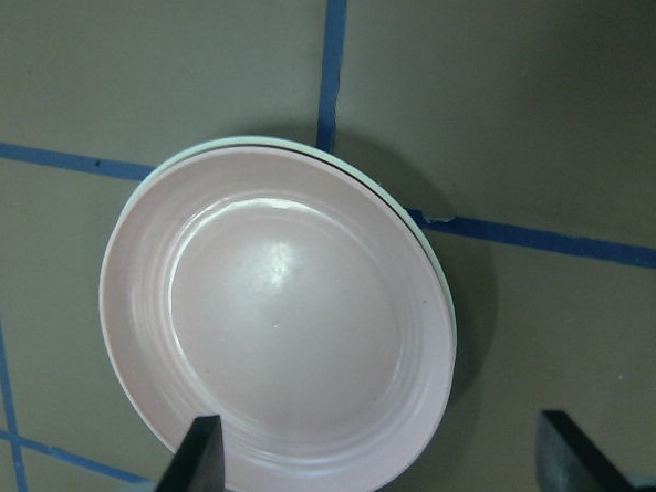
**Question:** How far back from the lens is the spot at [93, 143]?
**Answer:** 32.2 centimeters.

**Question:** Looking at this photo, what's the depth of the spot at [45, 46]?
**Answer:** 30.9 centimeters.

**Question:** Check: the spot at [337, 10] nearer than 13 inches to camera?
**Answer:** Yes.

